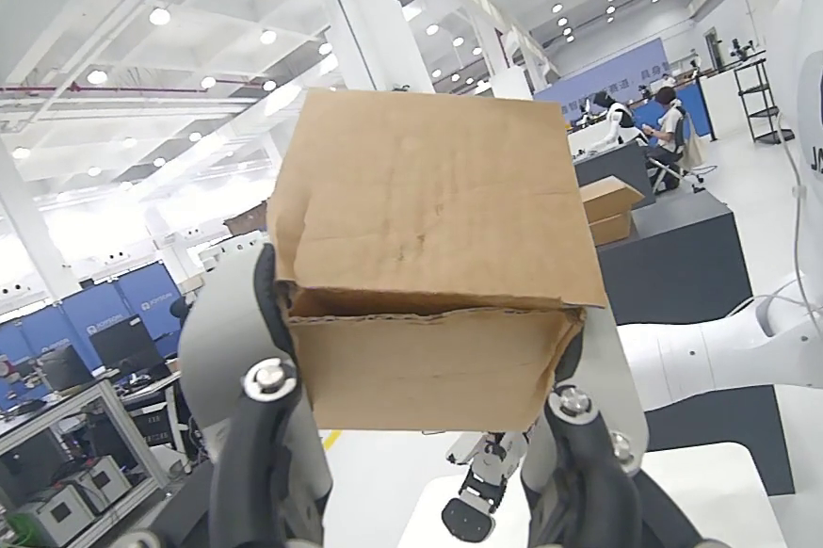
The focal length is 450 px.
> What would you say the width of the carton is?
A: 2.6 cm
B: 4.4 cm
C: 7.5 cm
C
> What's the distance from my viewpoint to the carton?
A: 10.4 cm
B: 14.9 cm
A
